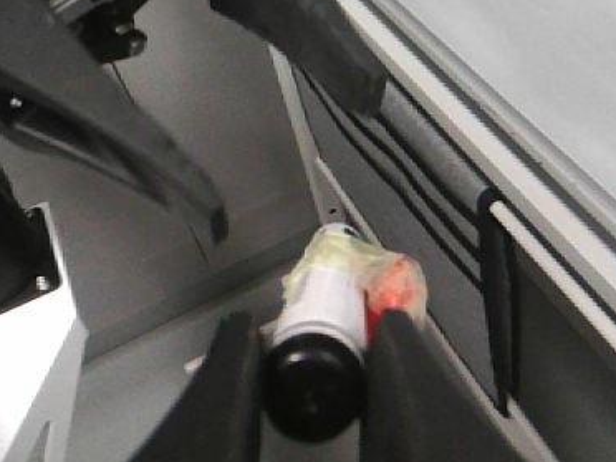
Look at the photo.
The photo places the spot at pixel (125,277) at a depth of 1.34 m.
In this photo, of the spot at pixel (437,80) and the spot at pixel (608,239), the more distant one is the spot at pixel (437,80).
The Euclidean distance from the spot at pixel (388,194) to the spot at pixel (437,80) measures 0.23 m.
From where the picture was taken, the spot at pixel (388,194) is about 0.75 m away.
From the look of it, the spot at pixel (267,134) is 1.22 m from the camera.
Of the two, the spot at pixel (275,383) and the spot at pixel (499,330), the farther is the spot at pixel (499,330).
